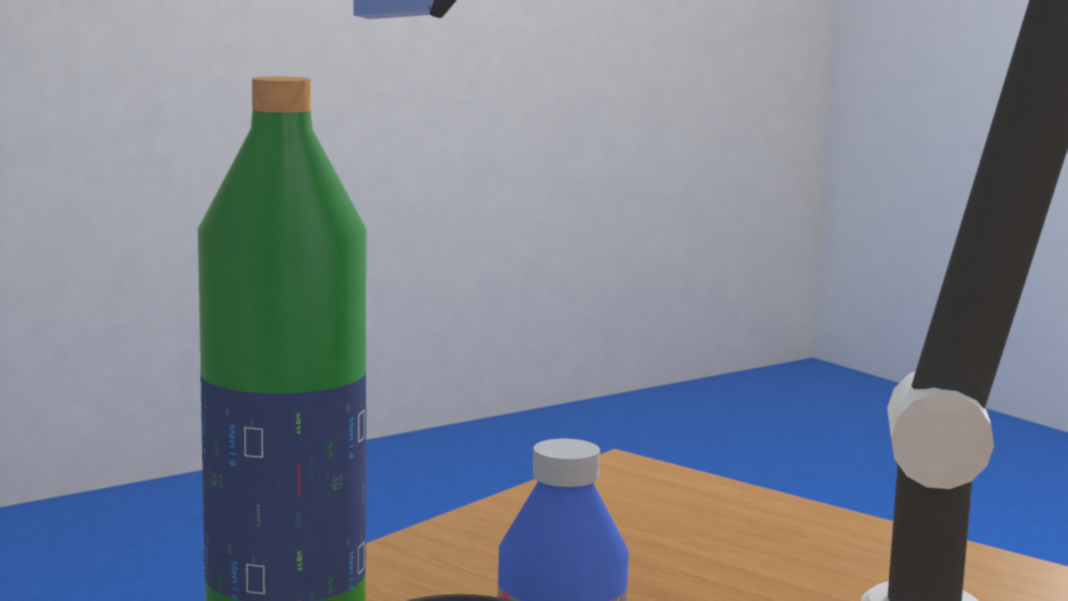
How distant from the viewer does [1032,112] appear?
0.796 metres

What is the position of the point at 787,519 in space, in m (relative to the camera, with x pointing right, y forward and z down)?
(0.175, 1.100, 0.151)

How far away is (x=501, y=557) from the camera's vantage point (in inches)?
28.53

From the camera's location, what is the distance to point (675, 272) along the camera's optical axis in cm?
478.3

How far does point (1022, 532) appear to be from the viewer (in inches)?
144.41

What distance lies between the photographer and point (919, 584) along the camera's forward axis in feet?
2.810

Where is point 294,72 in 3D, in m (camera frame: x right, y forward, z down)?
(-0.585, 3.902, -0.559)

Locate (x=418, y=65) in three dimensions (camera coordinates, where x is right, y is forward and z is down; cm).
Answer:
(-29.8, 411.0, -60.5)

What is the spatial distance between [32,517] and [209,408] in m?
2.966

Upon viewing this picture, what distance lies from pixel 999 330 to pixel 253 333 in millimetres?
384

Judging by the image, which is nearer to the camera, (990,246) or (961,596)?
(990,246)

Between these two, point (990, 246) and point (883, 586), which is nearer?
point (990, 246)

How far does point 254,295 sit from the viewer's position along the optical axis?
803mm

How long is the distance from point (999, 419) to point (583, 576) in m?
4.083

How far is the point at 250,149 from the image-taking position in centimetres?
81.5

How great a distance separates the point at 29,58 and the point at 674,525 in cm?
279.5

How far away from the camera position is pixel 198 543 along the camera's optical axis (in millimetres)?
3469

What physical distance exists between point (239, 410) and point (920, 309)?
4.229 m

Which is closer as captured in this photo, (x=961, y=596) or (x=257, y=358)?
(x=257, y=358)

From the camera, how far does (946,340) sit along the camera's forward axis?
83.0 centimetres

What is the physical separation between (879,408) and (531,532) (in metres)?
4.064
